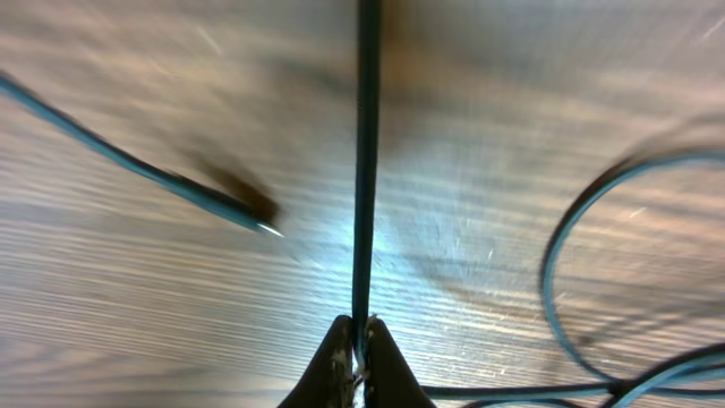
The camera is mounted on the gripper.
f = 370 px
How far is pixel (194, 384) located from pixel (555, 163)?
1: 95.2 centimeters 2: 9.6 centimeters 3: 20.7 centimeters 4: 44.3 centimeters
3: 20.7 centimeters
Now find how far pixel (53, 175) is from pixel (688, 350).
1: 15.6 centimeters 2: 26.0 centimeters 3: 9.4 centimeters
2: 26.0 centimeters
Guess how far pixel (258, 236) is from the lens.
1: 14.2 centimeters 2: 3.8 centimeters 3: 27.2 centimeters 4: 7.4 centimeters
1: 14.2 centimeters
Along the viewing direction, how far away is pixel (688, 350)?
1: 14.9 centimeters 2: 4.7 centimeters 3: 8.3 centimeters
1: 14.9 centimeters
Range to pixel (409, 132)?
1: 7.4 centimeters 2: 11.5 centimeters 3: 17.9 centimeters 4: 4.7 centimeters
2: 11.5 centimeters
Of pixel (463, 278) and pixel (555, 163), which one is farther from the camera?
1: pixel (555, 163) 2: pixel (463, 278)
2: pixel (463, 278)
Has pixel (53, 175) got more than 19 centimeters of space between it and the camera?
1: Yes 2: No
2: No
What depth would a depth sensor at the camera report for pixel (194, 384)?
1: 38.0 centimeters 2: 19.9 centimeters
2: 19.9 centimeters
